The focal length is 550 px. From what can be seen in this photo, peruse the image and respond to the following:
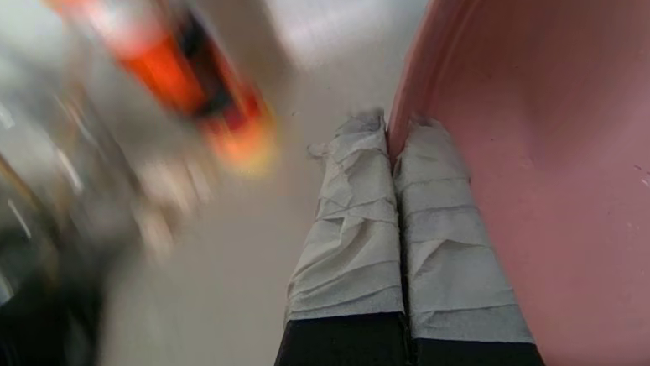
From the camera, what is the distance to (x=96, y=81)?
0.477 m

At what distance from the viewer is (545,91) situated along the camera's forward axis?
0.509 feet

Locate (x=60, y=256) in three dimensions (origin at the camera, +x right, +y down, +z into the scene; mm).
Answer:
(-214, 59, 446)

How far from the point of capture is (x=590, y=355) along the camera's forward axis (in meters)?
0.188

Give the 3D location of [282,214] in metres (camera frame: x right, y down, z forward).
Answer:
(-0.033, 0.024, 0.428)

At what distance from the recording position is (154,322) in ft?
1.408

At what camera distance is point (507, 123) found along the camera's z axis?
0.507 ft

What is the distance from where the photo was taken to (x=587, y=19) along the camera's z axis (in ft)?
0.490

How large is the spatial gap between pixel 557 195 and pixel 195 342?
12.13 inches

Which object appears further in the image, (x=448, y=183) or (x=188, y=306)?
(x=188, y=306)

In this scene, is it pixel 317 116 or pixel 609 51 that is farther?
pixel 317 116

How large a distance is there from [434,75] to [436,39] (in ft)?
0.040

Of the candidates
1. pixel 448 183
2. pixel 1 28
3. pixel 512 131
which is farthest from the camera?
pixel 1 28

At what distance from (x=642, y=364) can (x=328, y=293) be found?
0.514 ft

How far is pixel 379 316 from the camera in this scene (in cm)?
8.3

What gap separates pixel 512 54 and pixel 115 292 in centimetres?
40.7

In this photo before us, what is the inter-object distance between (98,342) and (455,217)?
0.420m

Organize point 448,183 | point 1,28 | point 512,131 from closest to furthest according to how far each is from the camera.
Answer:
point 448,183 → point 512,131 → point 1,28

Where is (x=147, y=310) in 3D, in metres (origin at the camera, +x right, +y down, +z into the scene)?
(-0.141, 0.100, 0.439)

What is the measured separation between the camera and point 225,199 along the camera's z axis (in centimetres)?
45.9

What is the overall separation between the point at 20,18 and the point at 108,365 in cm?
27.7

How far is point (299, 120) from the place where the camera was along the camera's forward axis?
1.548 feet

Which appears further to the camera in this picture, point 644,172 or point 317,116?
point 317,116
